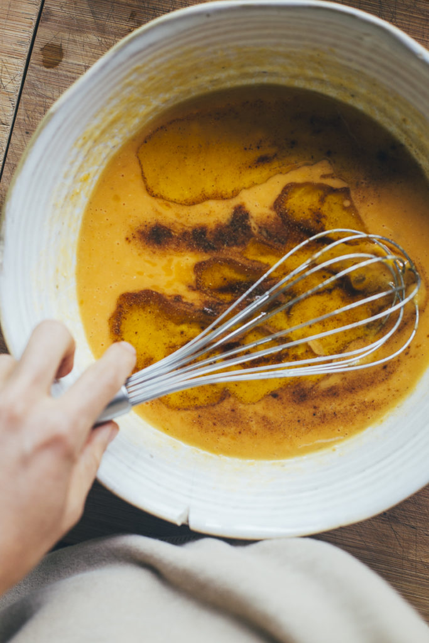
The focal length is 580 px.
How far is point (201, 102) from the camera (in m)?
0.31
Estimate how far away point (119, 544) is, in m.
0.28
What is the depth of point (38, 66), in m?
0.29
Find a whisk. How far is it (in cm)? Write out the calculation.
Position in the image: (283, 300)
Endpoints: (98, 421), (414, 269)
Size in the image = √((414 − 98)² + (421 − 269)²) = 351 px
Real size ≈ 19.0 cm
Distance = focal length × real size ÷ size in the image = 580 × 19.0 ÷ 351 = 31.4 cm
